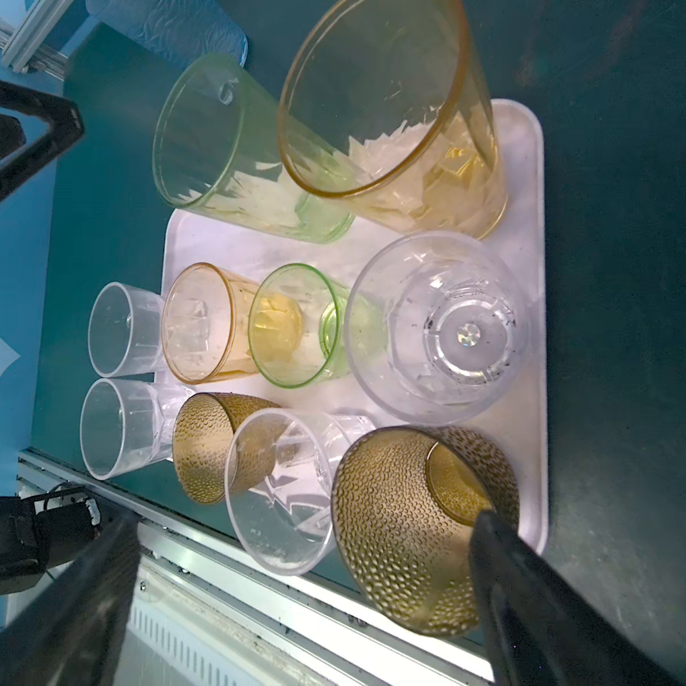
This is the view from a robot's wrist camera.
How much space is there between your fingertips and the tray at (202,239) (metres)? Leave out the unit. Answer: 0.379
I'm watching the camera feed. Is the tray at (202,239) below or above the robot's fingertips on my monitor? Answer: above
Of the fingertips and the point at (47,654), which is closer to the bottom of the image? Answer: the point at (47,654)
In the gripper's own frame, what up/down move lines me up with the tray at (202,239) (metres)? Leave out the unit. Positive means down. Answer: 0.036
